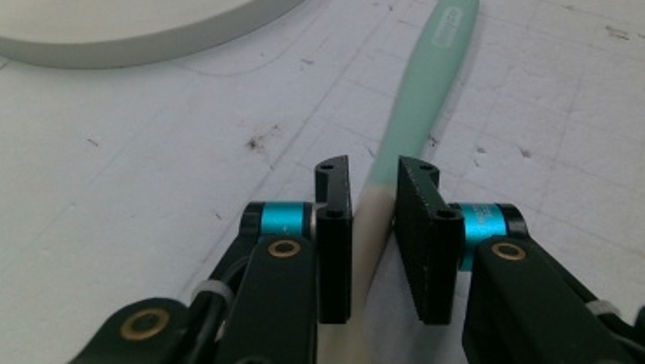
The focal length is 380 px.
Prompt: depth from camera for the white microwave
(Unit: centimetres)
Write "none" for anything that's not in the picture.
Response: none

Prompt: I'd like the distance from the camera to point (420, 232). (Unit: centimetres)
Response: 7.7

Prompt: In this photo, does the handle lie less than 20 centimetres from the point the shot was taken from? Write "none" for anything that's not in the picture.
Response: Yes

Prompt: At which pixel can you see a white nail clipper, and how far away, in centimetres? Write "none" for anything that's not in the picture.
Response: none

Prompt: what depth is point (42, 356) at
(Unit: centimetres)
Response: 10.0

